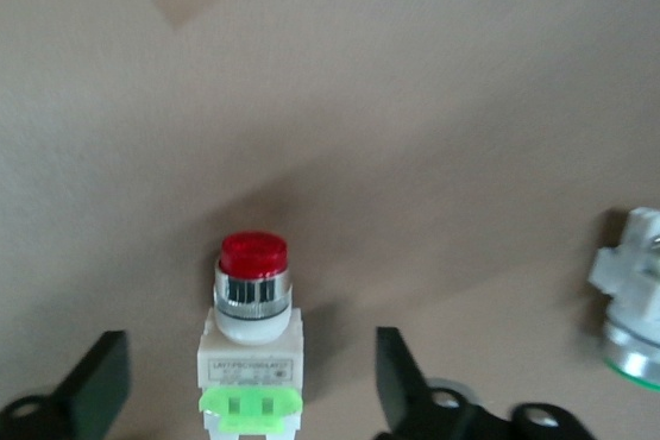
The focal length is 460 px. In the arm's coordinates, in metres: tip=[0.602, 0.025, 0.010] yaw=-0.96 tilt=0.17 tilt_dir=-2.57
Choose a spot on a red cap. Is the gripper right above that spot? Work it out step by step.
Red cap: pixel (251, 253)
Where the gripper would land: (254, 343)
Offset right in the image ≈ 0.000 m
Offset up in the image ≈ 0.035 m
Image right, in the arm's axes = (cos(yaw), sin(yaw)) = (cos(-0.96), sin(-0.96)) = (0.574, -0.819)
Image up, in the arm's axes = (-sin(yaw), cos(yaw)) = (0.819, 0.574)
Move = offset right * image right + offset up * image up = 0.000 * (0.574, -0.819) + 0.035 * (0.819, 0.574) = (0.029, 0.020) m
Target = tip + move = (0.602, 0.025) + (0.029, 0.020) = (0.631, 0.045) m
Length of the move = sqrt(0.029^2 + 0.020^2) = 0.035 m
Lined up (within 0.02 m)? 0.035 >= 0.02, so no
